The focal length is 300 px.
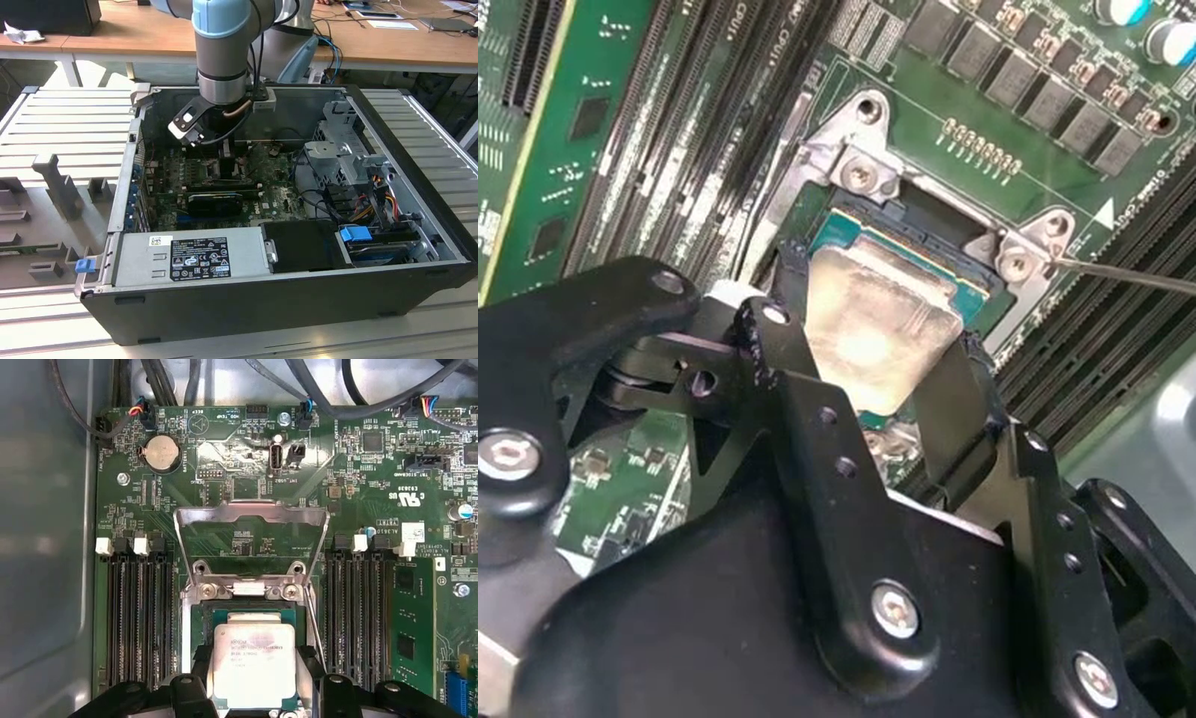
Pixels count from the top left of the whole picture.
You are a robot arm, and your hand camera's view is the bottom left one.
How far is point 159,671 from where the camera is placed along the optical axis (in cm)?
16.8

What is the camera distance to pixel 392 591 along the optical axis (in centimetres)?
16.0

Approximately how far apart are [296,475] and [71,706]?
0.583ft

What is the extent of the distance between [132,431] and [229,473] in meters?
0.063

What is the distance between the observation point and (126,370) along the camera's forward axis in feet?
0.631

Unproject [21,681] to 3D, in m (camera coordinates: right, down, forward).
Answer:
(-0.088, 0.057, 0.120)

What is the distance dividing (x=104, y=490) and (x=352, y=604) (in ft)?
0.516

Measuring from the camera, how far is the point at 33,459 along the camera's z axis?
0.416 ft

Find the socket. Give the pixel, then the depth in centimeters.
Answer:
(208, 613), 16.2 centimeters

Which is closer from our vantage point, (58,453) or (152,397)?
(58,453)

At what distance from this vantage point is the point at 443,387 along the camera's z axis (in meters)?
0.184

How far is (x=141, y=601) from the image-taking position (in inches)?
6.66

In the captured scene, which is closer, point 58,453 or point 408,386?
point 58,453

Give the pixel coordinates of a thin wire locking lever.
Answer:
(316, 636)

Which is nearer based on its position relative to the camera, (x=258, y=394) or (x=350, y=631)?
(x=350, y=631)

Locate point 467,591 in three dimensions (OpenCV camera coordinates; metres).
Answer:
(0.130, 0.028, 0.165)

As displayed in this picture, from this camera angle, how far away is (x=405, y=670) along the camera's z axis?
0.148 m

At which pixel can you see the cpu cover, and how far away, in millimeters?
(251, 512), 171 millimeters

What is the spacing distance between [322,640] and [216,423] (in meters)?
0.139

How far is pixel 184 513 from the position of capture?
0.560 feet
